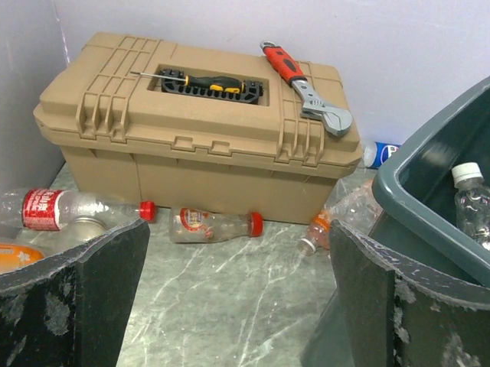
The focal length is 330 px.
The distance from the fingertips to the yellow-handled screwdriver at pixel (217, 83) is 36.7 centimeters.
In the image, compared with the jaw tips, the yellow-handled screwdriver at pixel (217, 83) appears higher.
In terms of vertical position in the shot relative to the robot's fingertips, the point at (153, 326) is further down.
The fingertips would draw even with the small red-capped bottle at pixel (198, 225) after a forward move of 19.0 centimeters.
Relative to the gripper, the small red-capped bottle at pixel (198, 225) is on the left.
